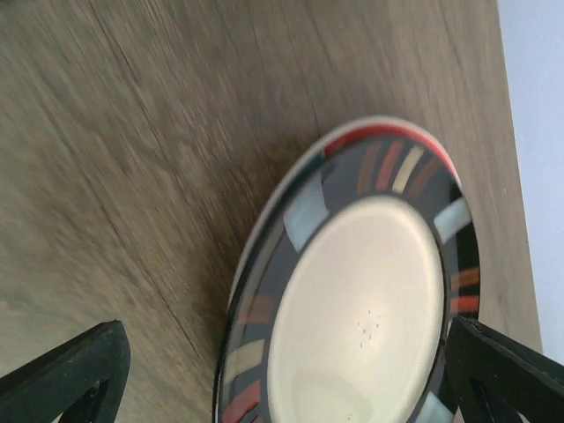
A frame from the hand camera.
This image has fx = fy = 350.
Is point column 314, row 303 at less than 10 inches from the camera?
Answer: Yep
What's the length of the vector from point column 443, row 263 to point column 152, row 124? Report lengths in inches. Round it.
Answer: Approximately 8 inches
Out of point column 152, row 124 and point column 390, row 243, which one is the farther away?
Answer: Point column 390, row 243
